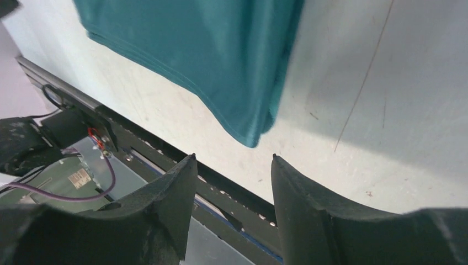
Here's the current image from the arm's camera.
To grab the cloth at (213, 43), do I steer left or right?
Left
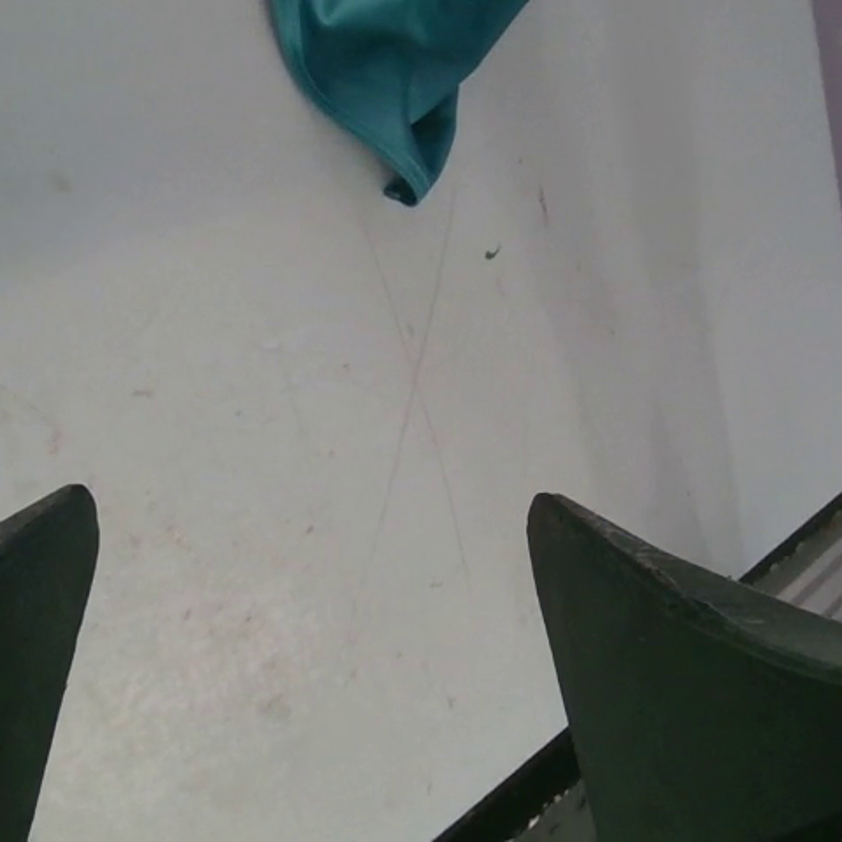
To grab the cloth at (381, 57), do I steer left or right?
Right
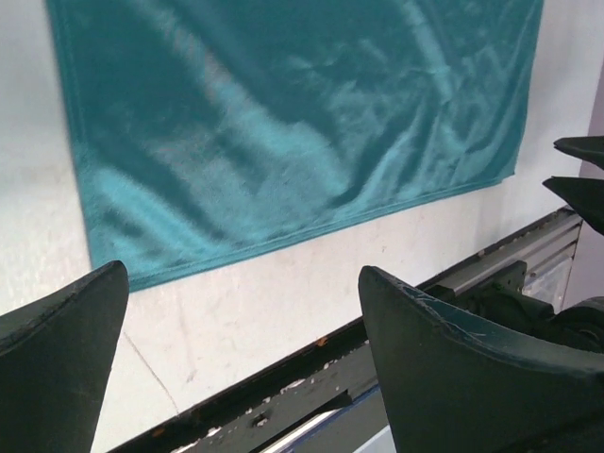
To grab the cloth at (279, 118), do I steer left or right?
Right
